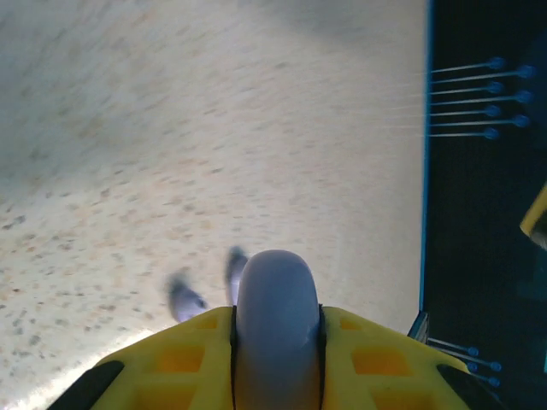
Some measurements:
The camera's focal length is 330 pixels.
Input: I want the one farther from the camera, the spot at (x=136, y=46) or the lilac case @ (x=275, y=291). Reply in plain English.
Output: Between the spot at (x=136, y=46) and the lilac case @ (x=275, y=291), the one lying at greater depth is the spot at (x=136, y=46).
